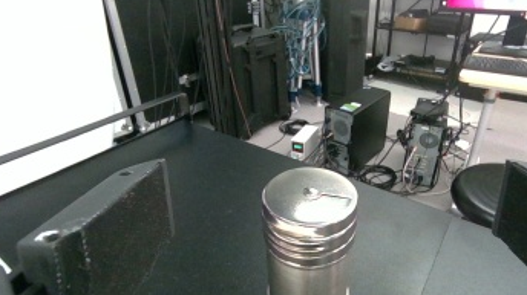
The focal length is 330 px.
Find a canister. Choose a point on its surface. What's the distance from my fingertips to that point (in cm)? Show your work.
Where the fingertips would meet: at (327, 169), depth ≈ 11.2 cm
Canister: at (308, 249), depth ≈ 13.0 cm
Forward = object depth − fingertip depth = 13.0 − 11.2 = 1.8 cm
Right of the fingertips ≈ -0.6 cm
Down from the fingertips ≈ 3.2 cm
Straight-line distance = √(forward² + right² + down²) = √(1.8² + (-0.6)² + 3.2²) = 3.7 cm
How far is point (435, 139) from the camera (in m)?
1.51
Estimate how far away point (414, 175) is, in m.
1.66
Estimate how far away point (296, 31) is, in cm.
216.2
